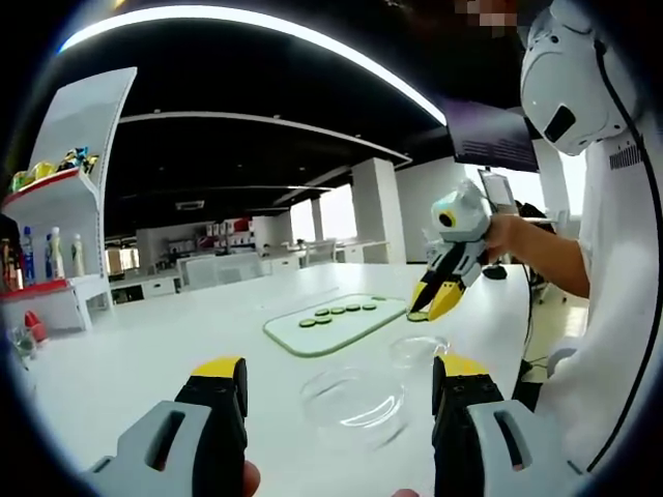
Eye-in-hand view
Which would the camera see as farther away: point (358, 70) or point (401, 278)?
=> point (358, 70)
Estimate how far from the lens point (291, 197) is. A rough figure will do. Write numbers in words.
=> five hundred eighty-five centimetres
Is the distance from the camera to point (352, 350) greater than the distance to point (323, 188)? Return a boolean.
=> false
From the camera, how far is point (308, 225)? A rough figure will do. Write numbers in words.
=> five hundred ninety-one centimetres
